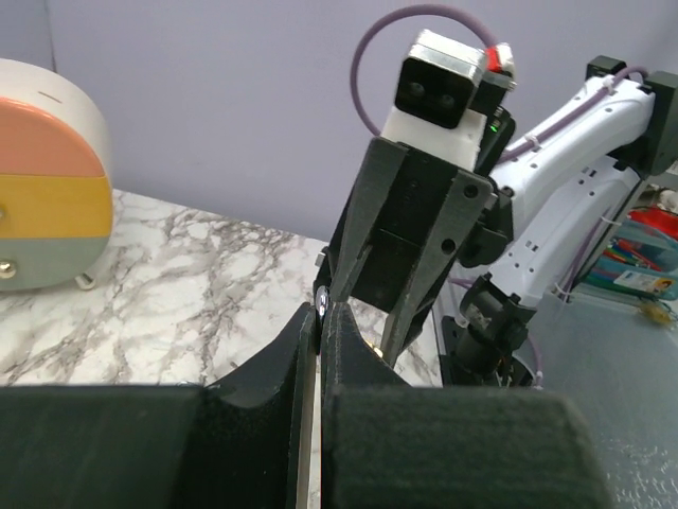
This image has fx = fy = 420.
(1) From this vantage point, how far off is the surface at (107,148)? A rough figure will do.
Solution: 532 mm
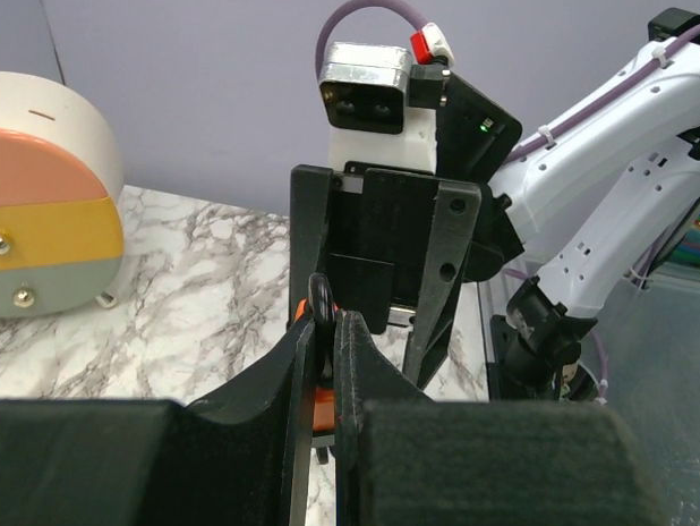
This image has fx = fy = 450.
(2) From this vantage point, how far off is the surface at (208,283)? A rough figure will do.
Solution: 643 mm
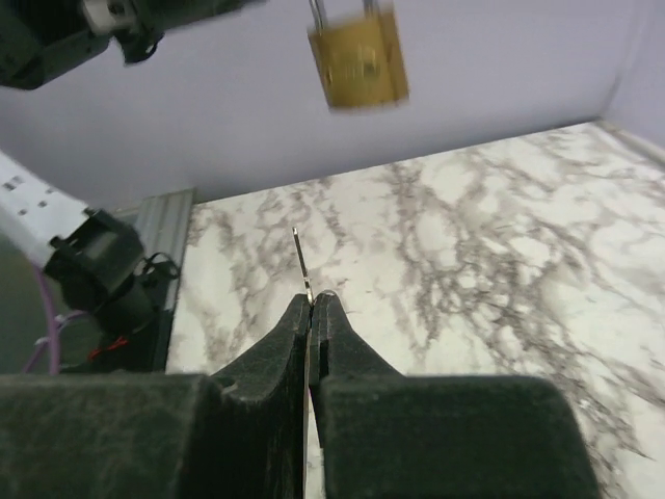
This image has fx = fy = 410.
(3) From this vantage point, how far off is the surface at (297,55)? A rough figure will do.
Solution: 597 mm
